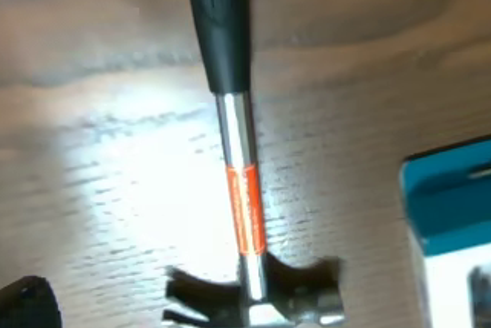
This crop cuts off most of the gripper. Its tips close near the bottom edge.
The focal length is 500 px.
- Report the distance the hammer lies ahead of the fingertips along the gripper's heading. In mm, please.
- 72 mm
